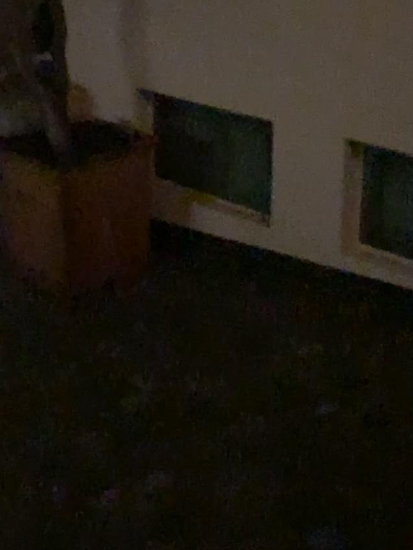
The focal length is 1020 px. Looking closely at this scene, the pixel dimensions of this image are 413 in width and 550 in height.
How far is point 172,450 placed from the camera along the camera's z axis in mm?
2892

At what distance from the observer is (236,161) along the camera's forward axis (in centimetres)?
403

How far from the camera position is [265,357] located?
340cm

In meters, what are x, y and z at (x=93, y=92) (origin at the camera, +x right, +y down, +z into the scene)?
(-0.50, -0.80, 4.45)

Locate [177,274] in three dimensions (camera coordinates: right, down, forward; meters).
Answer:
(-0.12, 0.00, 4.16)

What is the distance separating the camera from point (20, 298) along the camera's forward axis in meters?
4.05

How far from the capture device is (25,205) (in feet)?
12.9

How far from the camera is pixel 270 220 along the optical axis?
157 inches

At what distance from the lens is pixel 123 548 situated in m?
2.45

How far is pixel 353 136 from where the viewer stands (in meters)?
3.54

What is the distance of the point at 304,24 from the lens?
11.6ft
